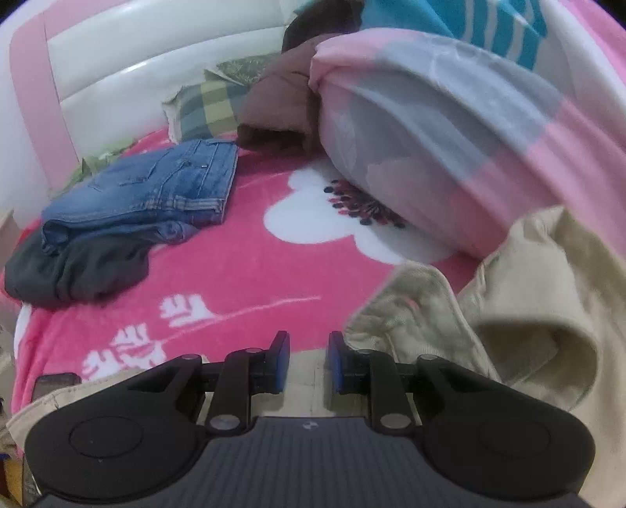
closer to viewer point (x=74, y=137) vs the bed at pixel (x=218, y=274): bed at pixel (x=218, y=274)
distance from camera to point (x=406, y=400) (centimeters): 6.9
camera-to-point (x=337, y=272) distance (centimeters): 23.5
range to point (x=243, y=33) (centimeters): 59.3
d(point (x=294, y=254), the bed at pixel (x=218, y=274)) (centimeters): 6.7
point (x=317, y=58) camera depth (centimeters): 27.8
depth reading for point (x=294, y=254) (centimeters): 25.4
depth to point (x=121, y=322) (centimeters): 21.1
